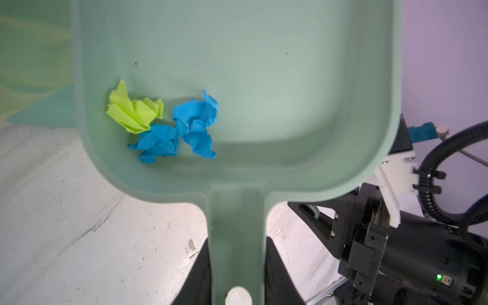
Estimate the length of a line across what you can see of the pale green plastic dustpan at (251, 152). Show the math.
True span ≈ 12.9 cm
Edges: (87, 152), (387, 152)
Span in the image = 387 − 87 = 300 px
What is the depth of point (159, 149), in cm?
10.3
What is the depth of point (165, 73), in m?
0.100
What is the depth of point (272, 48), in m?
0.096
